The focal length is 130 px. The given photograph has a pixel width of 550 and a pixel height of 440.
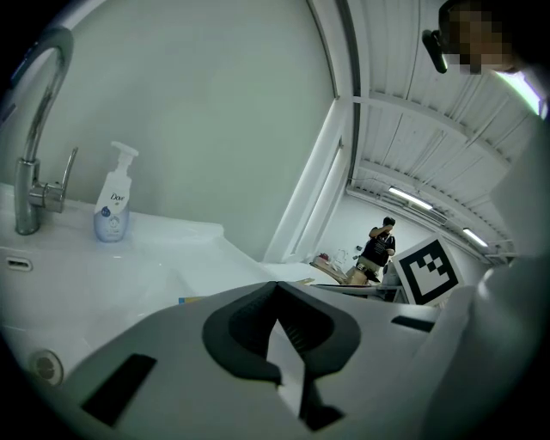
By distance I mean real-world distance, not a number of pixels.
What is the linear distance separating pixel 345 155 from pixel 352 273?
1915 mm

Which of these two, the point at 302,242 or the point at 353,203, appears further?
the point at 353,203

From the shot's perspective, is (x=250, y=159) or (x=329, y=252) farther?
(x=329, y=252)

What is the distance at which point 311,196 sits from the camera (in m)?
1.131

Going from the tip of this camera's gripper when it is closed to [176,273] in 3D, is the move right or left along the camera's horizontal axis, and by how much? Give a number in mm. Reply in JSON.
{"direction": "left", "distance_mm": 215}

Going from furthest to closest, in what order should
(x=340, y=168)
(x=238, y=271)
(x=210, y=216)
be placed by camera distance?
(x=340, y=168) → (x=210, y=216) → (x=238, y=271)

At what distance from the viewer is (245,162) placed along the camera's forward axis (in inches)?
23.94

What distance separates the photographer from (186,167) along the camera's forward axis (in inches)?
15.32

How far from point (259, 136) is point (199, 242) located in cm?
58.2

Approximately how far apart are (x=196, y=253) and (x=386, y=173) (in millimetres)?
3221

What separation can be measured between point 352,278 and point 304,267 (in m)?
0.914

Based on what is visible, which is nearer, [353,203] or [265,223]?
[265,223]

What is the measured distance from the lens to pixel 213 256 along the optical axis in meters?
0.353

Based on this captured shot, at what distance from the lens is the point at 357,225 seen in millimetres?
3234

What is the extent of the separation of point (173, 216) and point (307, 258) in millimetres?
2004

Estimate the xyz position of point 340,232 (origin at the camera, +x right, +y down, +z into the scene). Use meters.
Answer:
(1.822, 0.327, 3.384)

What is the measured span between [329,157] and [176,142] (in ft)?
4.088

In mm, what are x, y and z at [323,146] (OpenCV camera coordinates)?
(469, -723, 1120)

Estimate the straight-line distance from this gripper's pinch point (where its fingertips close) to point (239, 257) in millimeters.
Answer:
307

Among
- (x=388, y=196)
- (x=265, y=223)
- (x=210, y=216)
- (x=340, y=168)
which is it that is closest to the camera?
(x=210, y=216)

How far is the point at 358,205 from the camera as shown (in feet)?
10.712

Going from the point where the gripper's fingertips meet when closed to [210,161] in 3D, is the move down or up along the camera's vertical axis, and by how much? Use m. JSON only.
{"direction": "up", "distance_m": 0.291}

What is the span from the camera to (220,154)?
1.579ft

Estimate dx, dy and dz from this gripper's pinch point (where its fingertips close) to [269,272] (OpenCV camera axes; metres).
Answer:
(-0.024, 0.095, 0.243)

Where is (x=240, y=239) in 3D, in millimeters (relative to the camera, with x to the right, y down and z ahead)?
(-225, 120, 816)

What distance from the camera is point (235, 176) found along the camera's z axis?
0.598m

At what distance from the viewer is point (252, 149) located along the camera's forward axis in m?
0.603
